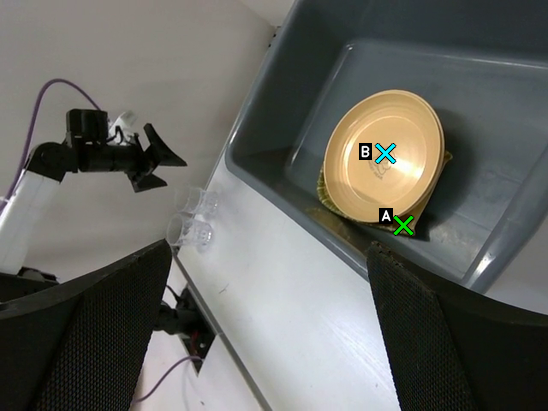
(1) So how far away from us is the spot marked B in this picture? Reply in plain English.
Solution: Looking through the camera, the spot marked B is about 0.516 metres away.
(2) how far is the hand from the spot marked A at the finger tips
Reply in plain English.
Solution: Measured from the fingertips, the spot marked A is 0.384 metres away.
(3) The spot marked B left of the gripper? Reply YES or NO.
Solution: NO.
